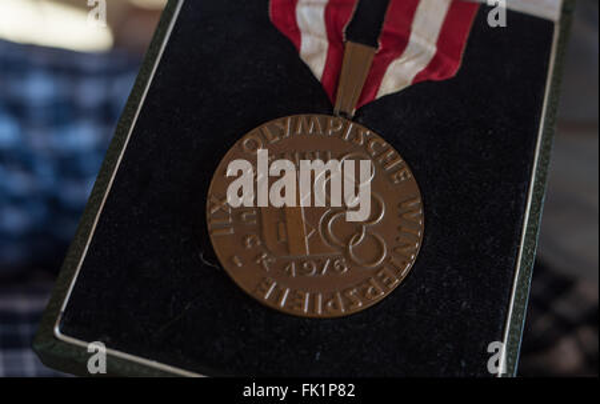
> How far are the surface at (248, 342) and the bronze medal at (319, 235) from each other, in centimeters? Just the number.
4.2
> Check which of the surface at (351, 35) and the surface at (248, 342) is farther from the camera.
surface at (351, 35)
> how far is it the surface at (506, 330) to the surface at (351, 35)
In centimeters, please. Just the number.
12.1
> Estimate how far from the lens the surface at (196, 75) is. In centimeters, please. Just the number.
32.9
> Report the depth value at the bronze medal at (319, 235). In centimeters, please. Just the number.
30.3
